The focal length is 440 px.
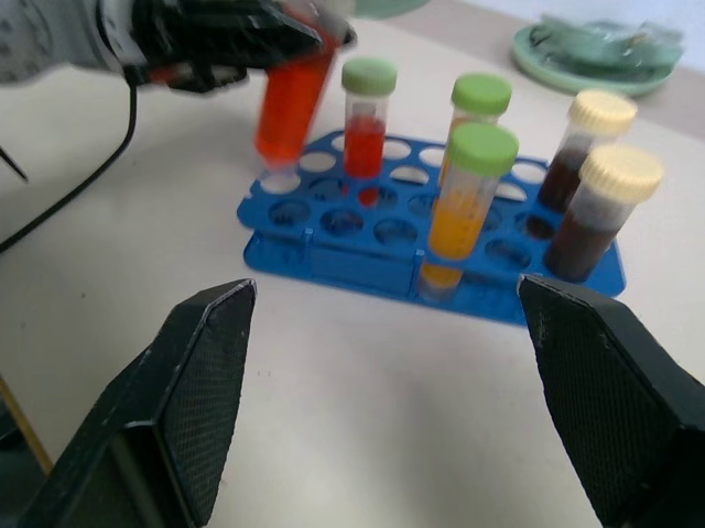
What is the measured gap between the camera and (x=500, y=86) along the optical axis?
251 mm

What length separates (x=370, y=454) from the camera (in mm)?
216

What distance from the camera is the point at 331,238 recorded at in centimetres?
26.4

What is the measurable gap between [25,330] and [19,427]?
0.06 m

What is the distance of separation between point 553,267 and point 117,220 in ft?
0.99

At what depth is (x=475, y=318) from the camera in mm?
275

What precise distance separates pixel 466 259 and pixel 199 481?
0.22 m

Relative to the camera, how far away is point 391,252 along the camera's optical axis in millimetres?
260

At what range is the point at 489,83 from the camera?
0.25m

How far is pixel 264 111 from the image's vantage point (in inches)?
9.37

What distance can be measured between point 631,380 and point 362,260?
0.21 metres

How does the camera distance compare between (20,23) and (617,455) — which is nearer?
(617,455)

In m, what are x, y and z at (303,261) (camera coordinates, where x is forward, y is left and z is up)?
(0.293, 0.029, -0.001)

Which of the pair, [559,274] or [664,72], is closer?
[559,274]

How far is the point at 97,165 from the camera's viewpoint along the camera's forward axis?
36.9 cm

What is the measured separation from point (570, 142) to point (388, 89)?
120mm

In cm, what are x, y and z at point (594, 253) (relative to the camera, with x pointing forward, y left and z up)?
(24.1, -13.7, 0.3)

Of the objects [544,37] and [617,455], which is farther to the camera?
[544,37]

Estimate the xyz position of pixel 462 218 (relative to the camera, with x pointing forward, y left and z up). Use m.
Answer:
(0.237, -0.062, 0.022)

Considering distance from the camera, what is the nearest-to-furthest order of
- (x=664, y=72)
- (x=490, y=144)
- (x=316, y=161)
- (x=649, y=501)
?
(x=649, y=501)
(x=490, y=144)
(x=316, y=161)
(x=664, y=72)

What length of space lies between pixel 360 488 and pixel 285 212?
0.17 m

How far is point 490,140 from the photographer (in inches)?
8.47

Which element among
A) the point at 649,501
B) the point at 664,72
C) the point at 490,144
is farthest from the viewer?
the point at 664,72
